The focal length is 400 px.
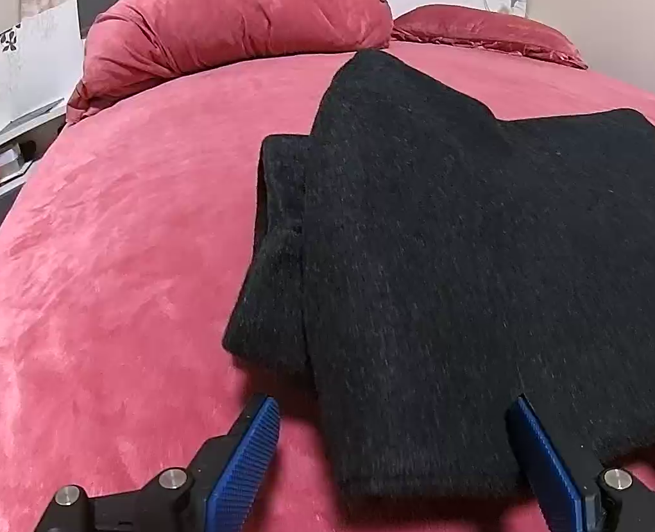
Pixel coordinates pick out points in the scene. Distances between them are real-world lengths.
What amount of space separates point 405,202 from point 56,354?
216mm

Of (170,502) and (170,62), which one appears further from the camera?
(170,62)

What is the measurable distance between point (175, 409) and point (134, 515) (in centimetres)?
10.7

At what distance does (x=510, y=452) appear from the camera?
9.3 cm

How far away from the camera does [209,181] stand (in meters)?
0.336

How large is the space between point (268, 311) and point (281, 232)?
0.033m

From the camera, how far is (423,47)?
3.465 feet

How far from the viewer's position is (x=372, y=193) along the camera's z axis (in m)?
0.147

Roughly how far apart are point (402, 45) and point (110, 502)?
1.275 meters

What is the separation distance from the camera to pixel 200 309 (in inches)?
8.42

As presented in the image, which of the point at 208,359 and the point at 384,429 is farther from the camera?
the point at 208,359

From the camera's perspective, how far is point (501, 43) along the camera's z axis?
1085 mm

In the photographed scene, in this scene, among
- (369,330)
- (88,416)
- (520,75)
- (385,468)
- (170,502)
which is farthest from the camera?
(520,75)

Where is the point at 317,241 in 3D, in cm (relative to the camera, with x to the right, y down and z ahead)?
(-0.4, -0.8, 13.6)

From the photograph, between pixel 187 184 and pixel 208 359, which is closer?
pixel 208 359

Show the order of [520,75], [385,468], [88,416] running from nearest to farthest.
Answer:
[385,468] → [88,416] → [520,75]

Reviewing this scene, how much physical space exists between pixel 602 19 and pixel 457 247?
7.735 feet

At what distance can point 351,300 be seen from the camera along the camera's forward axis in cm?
11.9

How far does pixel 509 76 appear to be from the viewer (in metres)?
0.708

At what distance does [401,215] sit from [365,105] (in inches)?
3.00

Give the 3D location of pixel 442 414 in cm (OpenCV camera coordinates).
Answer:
(3.1, 4.1, 10.0)

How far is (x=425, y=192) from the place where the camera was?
6.00 inches

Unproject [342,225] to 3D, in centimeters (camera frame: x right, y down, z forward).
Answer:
(0.5, -1.4, 13.6)
